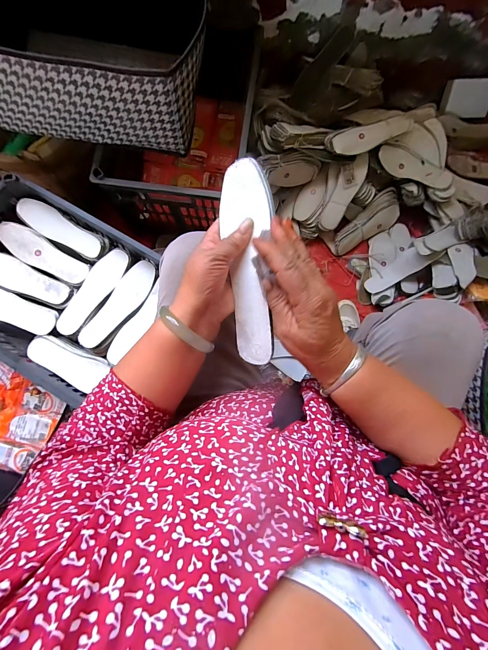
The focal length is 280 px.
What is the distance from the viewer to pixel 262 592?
14.3 centimetres

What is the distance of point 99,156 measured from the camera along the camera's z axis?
634 millimetres

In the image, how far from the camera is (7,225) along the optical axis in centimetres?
64.7

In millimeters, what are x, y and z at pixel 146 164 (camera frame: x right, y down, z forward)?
(-290, -480, 832)

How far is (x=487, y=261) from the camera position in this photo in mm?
729

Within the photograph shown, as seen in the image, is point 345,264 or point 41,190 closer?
point 41,190

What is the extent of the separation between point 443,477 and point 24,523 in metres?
0.34

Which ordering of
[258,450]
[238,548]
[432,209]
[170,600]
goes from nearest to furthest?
[170,600], [238,548], [258,450], [432,209]

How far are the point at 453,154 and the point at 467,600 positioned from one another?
1.16 meters

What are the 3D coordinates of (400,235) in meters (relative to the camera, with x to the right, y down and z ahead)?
(0.495, -0.285, 0.881)

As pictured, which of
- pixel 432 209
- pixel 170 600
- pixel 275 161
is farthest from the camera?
pixel 432 209

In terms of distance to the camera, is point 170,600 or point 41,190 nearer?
point 170,600

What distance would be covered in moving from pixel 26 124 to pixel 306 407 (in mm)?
791

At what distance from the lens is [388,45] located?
832 mm

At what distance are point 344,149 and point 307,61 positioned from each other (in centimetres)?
30.6

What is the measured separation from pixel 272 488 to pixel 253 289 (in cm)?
18.5

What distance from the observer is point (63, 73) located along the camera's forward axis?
1.562ft

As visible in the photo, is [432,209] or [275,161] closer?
[275,161]

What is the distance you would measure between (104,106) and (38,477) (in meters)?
0.63

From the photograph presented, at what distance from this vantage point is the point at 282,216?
872 millimetres

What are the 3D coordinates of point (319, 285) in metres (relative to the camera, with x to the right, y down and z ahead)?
(0.068, -0.035, 0.251)

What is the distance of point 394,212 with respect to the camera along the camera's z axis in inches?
34.56

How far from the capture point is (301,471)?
0.22m
